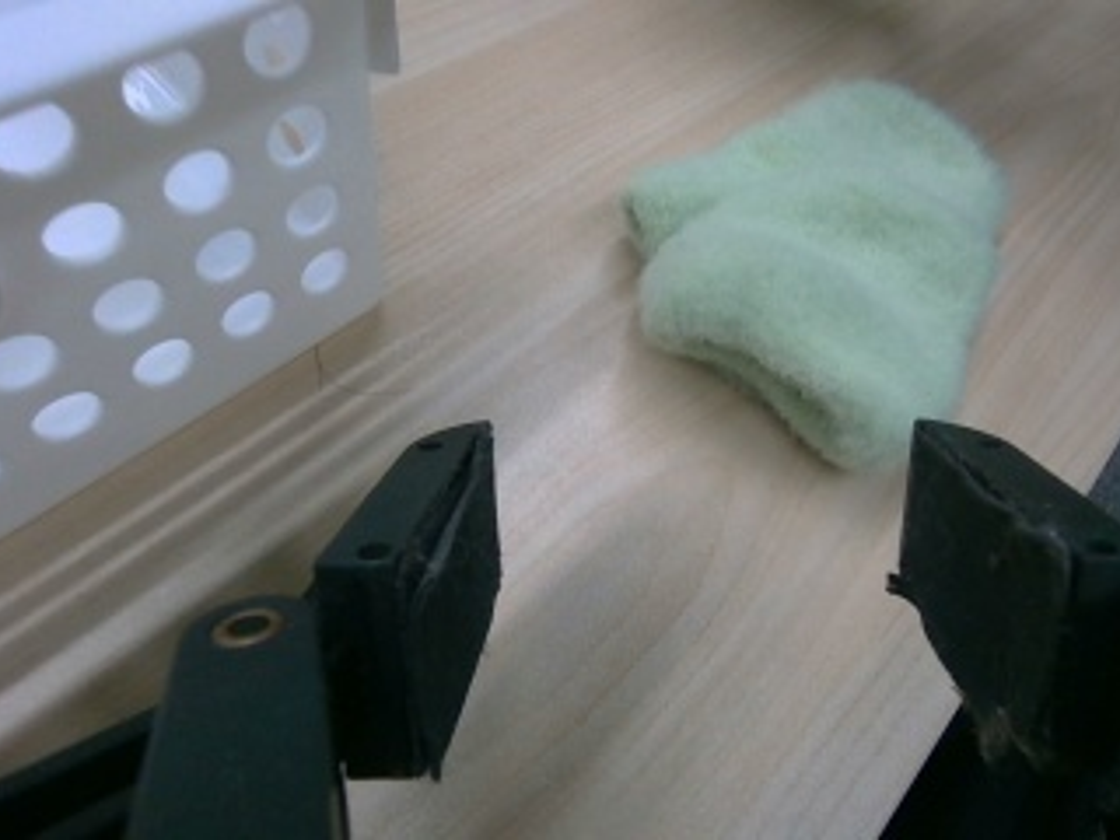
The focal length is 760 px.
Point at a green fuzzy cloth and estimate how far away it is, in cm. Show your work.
Position in the image: (817, 232)
Edge pixels: (693, 158), (967, 340)
Apparent size = sqrt((967 - 693)^2 + (340 - 158)^2) = 329 px
Real size: about 7.6 cm
Distance from the camera = focal length * real size / apparent size = 760 * 7.6 / 329 = 17.6 cm
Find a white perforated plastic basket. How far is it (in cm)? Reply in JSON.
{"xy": [141, 162], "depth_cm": 9.2}
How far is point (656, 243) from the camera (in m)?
0.174
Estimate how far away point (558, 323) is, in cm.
16.6
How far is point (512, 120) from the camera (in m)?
0.194
